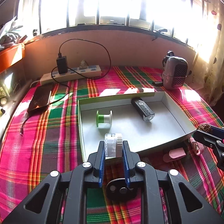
From where the picture was taken, the point at (193,98) is about fourteen inches away.
From where the picture was taken, the black bike light located at (143,109) is about nine inches away.
From where the picture was taken, the phone located at (40,97) is about eleven inches away.
From where the picture was taken, the shallow white box located at (164,131) is about nine inches away.
From where the picture was taken, the green spool located at (104,118) is about eight inches away.
From where the picture was taken, the point at (203,128) is about five inches away.
The point at (80,48) sits sixteen inches from the camera.
The camera is separated from the point at (184,174) by six inches.
